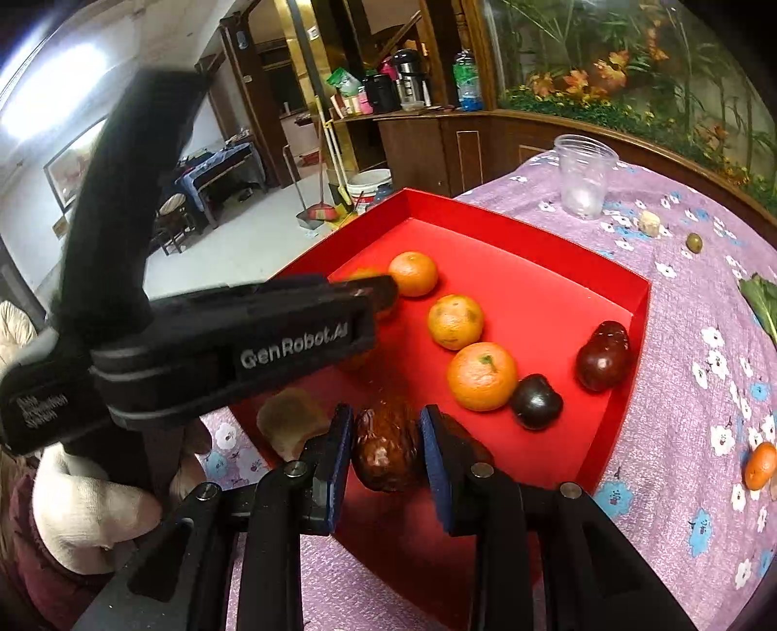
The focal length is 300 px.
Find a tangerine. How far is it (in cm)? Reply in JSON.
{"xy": [481, 373], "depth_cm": 13.6}
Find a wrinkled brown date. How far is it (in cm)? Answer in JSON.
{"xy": [602, 362], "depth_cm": 12.7}
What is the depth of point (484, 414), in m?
0.150
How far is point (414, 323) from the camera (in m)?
0.198
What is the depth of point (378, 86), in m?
1.145
